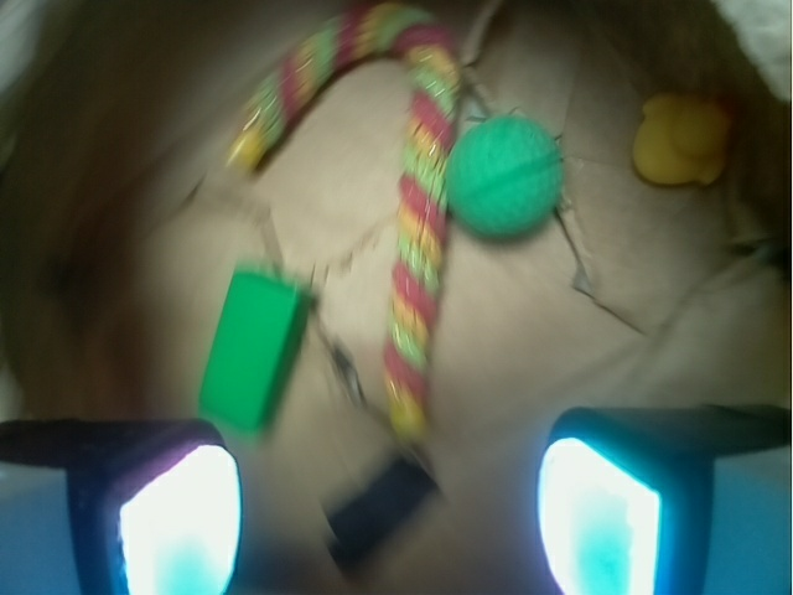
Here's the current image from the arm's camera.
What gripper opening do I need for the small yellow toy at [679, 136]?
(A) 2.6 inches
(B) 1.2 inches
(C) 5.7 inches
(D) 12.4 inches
(B) 1.2 inches
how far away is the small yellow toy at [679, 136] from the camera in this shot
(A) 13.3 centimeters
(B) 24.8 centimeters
(A) 13.3 centimeters
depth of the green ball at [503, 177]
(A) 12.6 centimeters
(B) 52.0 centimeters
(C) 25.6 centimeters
(A) 12.6 centimeters
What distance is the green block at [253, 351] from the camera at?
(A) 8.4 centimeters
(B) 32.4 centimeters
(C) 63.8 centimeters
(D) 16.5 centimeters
(D) 16.5 centimeters
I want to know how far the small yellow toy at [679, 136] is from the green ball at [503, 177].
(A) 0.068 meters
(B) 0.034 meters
(A) 0.068 meters
